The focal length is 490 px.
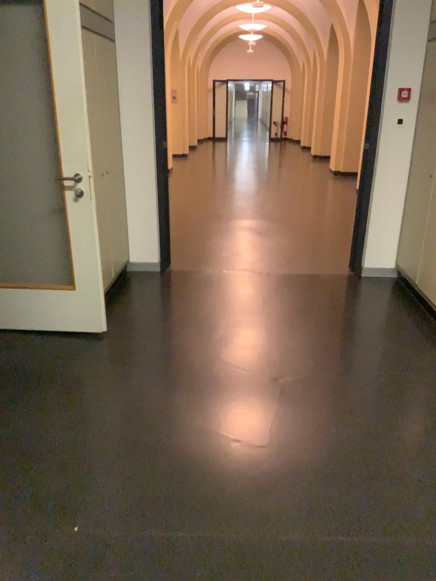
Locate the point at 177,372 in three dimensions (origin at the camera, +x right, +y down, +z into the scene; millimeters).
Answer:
(-223, 493, 2713)

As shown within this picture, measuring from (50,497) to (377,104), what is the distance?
3528mm

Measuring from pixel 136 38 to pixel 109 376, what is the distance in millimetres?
2778

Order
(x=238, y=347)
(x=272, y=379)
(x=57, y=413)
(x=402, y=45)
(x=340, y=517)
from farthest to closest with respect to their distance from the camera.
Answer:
1. (x=402, y=45)
2. (x=238, y=347)
3. (x=272, y=379)
4. (x=57, y=413)
5. (x=340, y=517)

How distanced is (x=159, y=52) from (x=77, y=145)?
1.55 meters

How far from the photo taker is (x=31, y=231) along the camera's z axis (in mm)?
3049

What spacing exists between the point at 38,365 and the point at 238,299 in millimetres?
1541

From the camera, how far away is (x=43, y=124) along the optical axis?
281 cm

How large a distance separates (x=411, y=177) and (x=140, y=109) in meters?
2.26

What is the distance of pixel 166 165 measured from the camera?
13.3 ft

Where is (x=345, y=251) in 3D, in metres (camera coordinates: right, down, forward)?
(1.25, -0.32, 4.75)

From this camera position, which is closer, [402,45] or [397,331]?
[397,331]

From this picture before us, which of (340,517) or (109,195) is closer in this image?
(340,517)

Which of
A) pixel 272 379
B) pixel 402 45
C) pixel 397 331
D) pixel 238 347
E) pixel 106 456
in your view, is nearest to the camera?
pixel 106 456

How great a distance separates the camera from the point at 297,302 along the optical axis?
366 cm

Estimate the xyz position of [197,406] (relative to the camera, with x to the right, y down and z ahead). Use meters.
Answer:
(-0.10, 0.61, 2.40)

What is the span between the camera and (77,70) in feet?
8.33

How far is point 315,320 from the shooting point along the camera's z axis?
3365 millimetres

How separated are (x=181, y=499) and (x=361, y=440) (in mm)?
852

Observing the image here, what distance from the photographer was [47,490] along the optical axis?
188 cm

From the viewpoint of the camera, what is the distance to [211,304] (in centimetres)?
362

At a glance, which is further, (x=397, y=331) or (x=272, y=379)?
(x=397, y=331)

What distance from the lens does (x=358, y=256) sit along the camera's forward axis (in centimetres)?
421
